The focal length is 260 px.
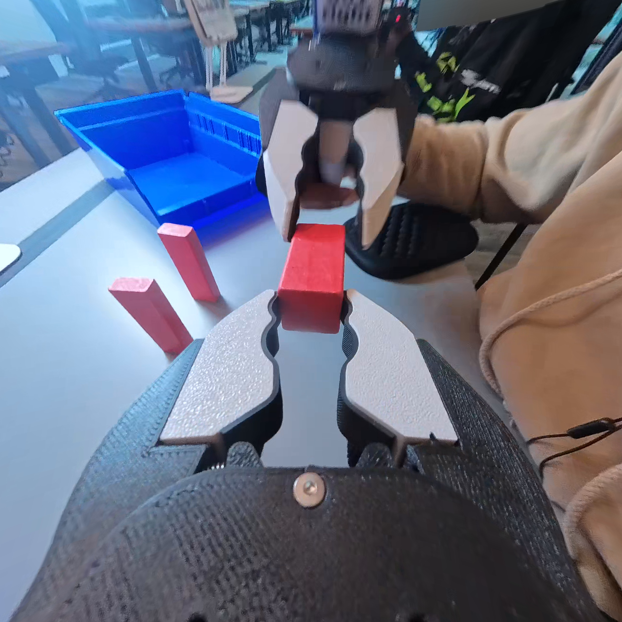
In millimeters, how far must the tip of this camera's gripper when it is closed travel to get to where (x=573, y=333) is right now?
197

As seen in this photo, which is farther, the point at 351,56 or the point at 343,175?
the point at 343,175

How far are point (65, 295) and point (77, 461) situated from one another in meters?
0.200

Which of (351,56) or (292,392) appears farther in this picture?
(292,392)

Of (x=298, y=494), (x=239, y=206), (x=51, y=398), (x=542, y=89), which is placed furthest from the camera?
(x=542, y=89)

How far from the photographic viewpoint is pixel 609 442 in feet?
0.518

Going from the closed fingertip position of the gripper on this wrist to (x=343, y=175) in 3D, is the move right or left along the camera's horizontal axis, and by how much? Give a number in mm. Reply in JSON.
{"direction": "right", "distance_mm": 27}

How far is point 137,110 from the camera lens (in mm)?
467

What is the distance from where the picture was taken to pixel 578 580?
0.043 m

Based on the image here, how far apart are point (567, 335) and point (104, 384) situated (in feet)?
1.248

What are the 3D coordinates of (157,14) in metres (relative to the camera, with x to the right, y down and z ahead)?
(-1.545, -2.987, 2.628)

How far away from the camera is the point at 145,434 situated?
63 mm

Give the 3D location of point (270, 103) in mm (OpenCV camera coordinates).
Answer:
(-25, -132, 166)

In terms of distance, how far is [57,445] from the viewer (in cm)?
20.5

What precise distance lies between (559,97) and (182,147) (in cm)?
119.3

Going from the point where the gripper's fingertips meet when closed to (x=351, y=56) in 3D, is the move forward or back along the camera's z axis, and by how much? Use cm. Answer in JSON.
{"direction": "forward", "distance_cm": 2.8}

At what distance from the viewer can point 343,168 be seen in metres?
0.212

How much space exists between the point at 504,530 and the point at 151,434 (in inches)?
3.01

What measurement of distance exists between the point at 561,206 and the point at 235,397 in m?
0.277

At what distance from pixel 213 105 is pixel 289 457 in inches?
21.46

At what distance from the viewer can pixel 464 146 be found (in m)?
0.292

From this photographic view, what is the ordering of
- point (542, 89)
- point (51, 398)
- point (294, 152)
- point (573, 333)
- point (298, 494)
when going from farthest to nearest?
point (542, 89), point (51, 398), point (573, 333), point (294, 152), point (298, 494)

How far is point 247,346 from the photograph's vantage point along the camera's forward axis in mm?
90

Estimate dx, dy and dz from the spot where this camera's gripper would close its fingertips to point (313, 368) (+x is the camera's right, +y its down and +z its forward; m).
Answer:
(0.002, 0.063, 0.104)

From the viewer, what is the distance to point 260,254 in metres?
0.353

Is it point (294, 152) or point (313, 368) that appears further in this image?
point (313, 368)

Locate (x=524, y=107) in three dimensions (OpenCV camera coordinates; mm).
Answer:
(645, -616, 789)
